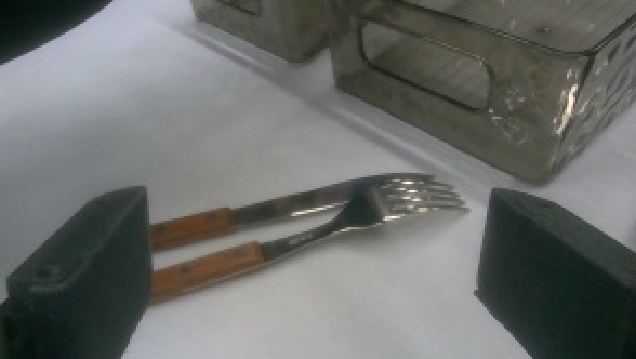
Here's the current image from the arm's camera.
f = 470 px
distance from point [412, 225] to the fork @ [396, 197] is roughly 16 mm
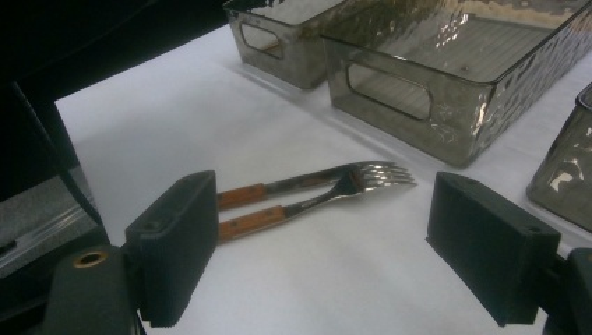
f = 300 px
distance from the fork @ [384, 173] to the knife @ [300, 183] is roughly 66 mm
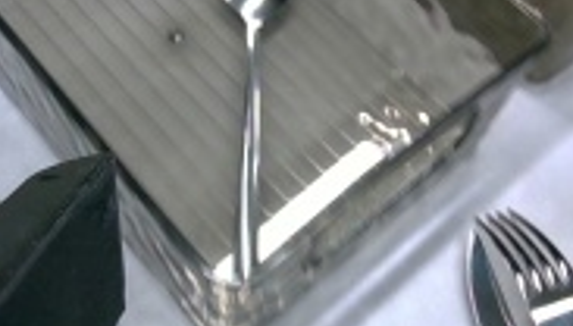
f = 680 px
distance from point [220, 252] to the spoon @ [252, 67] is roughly 91 mm
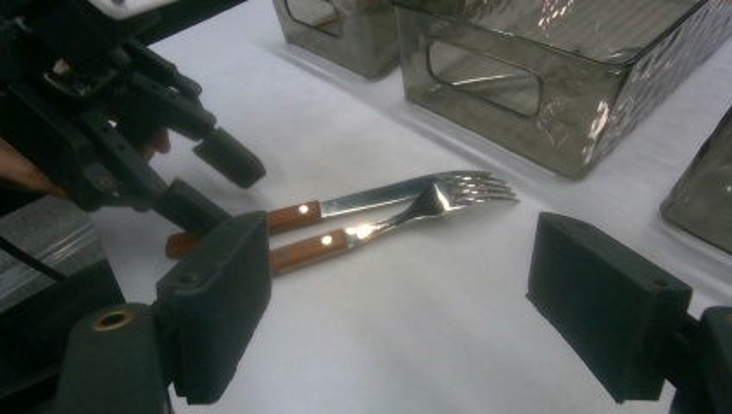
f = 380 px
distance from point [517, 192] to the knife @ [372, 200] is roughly 88 mm
